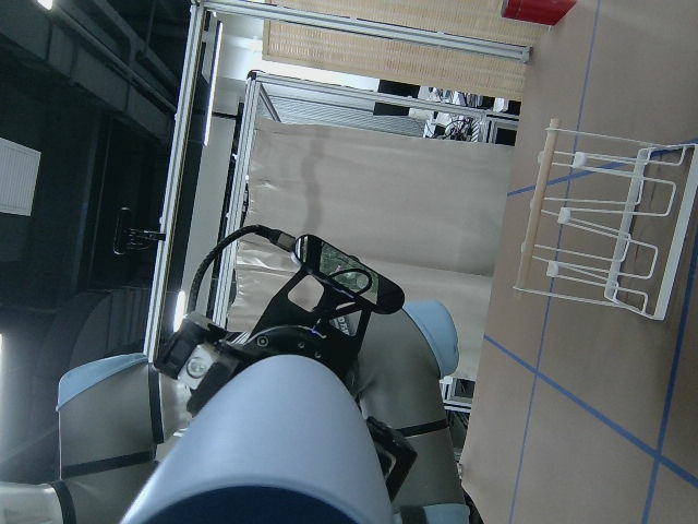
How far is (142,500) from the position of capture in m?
0.11

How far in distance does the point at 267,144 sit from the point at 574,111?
46.09 inches

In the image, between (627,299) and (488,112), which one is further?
(488,112)

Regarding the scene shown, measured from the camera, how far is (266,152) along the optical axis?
1904 millimetres

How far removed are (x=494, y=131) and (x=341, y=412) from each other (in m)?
1.99

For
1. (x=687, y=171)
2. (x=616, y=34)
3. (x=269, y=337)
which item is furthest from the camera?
(x=616, y=34)

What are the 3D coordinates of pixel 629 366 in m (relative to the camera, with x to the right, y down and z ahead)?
(0.399, 0.151, 0.714)

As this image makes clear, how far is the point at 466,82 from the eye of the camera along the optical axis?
1.81 meters

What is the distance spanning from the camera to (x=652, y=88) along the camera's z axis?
0.76m

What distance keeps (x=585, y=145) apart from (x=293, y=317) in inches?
32.38

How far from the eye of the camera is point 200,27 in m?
1.36

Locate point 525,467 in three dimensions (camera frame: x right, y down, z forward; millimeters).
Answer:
(355, 419, 1014)

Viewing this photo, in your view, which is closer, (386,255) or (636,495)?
(636,495)

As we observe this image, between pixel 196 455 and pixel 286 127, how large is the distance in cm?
188.6

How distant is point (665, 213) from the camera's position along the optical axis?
0.68 m

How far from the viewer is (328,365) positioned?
34.7 cm

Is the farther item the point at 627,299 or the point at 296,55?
the point at 296,55

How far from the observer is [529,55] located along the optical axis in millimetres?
1353

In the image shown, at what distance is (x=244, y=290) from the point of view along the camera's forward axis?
193.1 cm

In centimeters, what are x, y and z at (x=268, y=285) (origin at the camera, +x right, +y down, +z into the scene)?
(-30.8, 9.7, 192.9)

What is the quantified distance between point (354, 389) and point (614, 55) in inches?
32.01

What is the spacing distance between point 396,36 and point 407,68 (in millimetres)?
477

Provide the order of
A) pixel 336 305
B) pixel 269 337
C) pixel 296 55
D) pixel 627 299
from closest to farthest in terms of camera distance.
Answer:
pixel 269 337 → pixel 336 305 → pixel 627 299 → pixel 296 55
